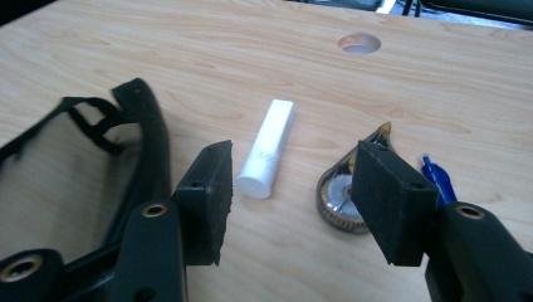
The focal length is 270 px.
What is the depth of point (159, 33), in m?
0.389
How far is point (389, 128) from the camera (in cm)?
22.1
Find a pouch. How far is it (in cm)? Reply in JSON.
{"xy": [94, 164], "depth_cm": 24.0}
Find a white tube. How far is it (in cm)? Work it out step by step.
Position in the image: (267, 147)
Edges: (253, 144), (280, 151)
Size in the image = sqrt((280 - 253)^2 + (151 - 144)^2) = 28 px
Actual size: about 2.2 cm
Depth = focal length * actual size / size in the image = 270 * 2.2 / 28 = 21.2 cm
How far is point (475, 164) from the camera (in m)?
0.206
